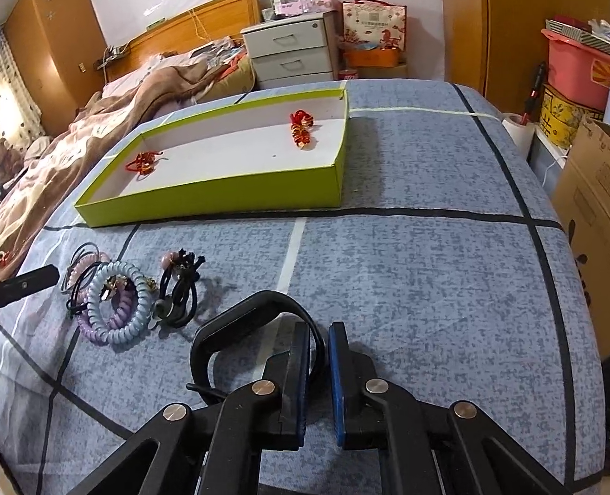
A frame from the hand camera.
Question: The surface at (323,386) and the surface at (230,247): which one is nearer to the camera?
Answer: The surface at (323,386).

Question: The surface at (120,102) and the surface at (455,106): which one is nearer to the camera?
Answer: The surface at (455,106).

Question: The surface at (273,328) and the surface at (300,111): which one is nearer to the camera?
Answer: The surface at (273,328).

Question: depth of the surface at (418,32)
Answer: Approximately 121.4 cm.

